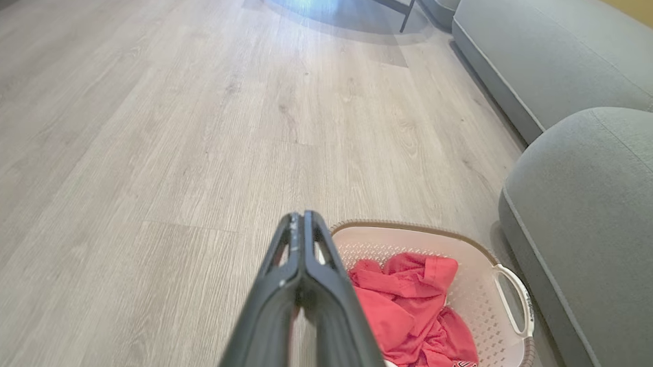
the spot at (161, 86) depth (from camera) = 95.8 cm
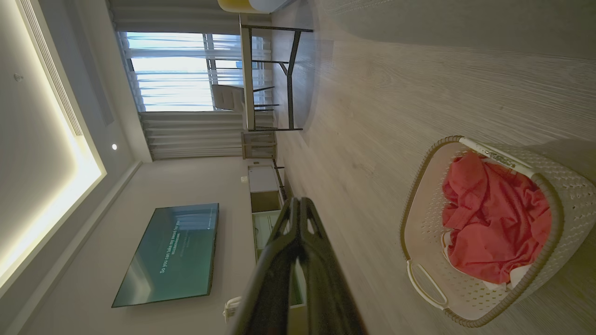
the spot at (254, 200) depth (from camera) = 261.7 cm
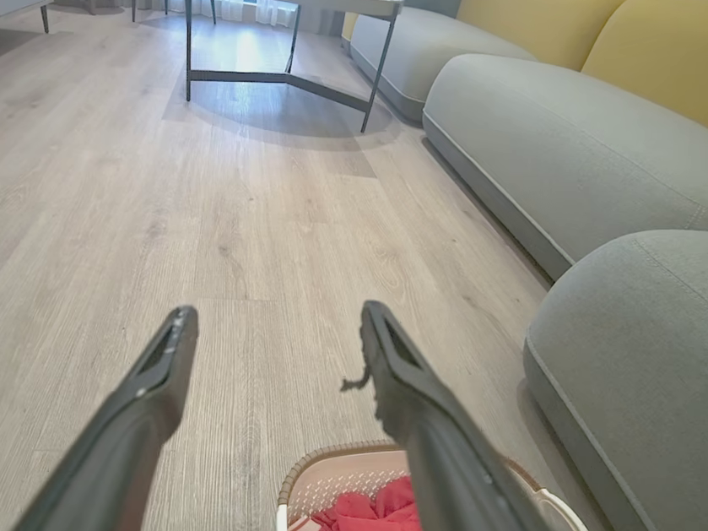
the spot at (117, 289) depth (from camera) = 73.6 cm
